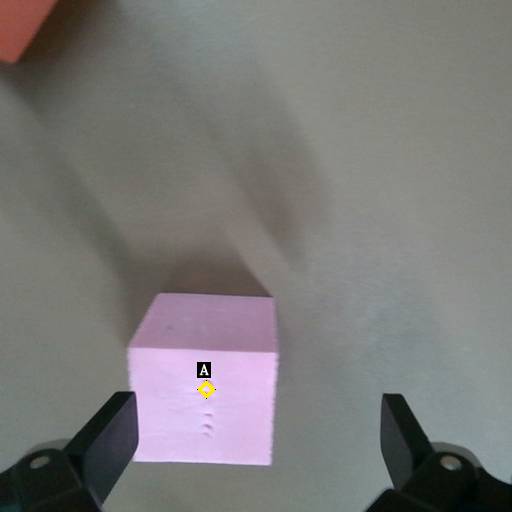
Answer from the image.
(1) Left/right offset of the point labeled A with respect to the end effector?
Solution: Roughly 24 millimetres left for the point labeled A.
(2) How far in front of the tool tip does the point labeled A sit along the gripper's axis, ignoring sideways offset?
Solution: Looks like 15 millimetres.
